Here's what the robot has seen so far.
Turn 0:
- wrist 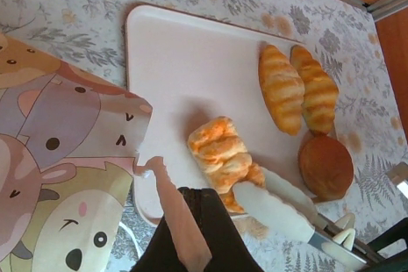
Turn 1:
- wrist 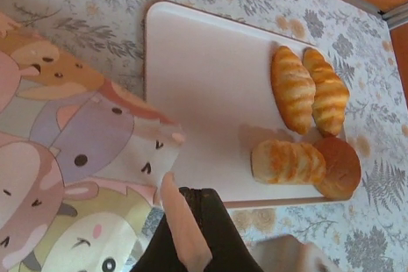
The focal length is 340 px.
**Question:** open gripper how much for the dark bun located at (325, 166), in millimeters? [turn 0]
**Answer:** Approximately 83 millimeters.

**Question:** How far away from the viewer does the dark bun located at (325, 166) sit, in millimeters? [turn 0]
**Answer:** Maybe 491 millimeters.

